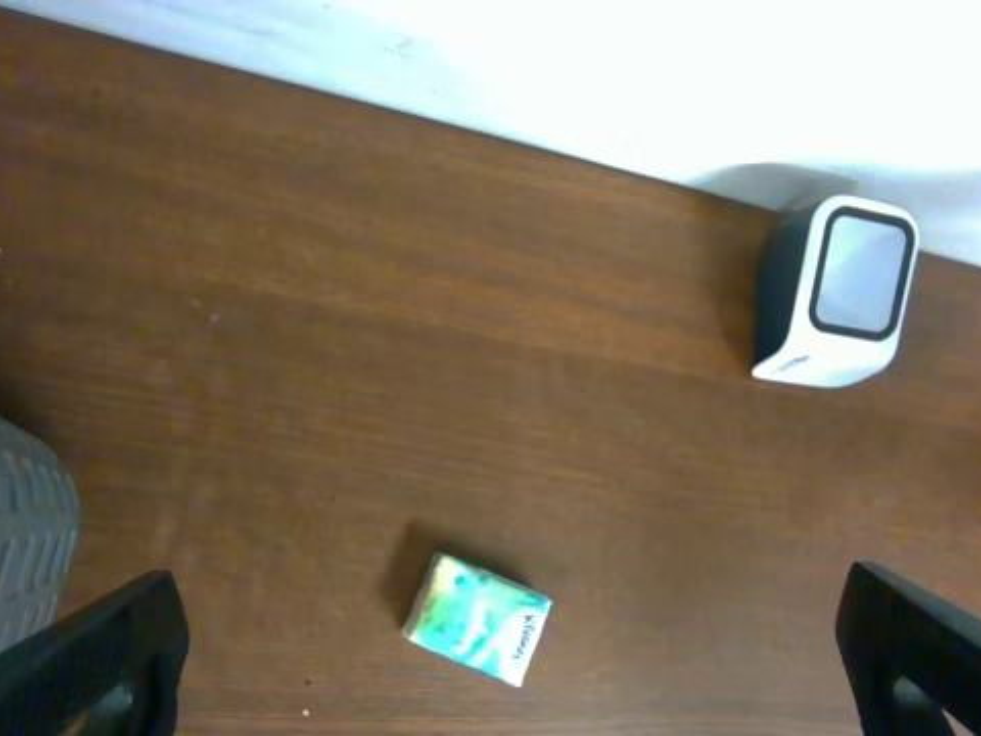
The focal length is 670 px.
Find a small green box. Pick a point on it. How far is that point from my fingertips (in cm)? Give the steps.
Where the fingertips would meet: at (510, 604), depth ≈ 9.5 cm
Small green box: at (477, 622), depth ≈ 38.8 cm
Forward = object depth - fingertip depth = 38.8 - 9.5 = 29.3 cm
Right of the fingertips ≈ -2.3 cm
Down from the fingertips ≈ 11.4 cm
Straight-line distance = √(forward² + right² + down²) = √(29.3² + (-2.3)² + 11.4²) = 31.5 cm
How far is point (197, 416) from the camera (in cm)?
39.9
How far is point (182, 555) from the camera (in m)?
0.382
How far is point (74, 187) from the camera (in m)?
0.405
